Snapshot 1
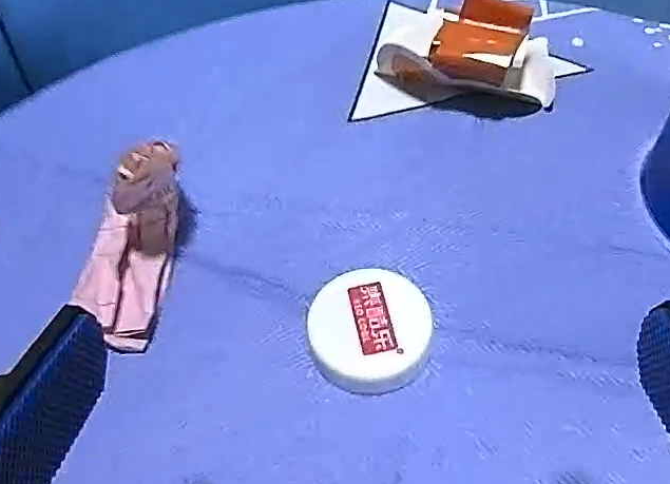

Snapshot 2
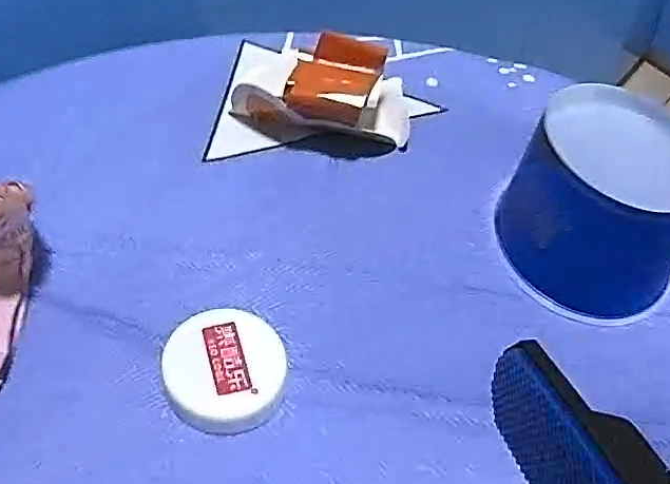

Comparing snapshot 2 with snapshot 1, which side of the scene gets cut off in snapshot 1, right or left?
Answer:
Right
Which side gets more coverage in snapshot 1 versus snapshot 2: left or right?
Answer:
Left
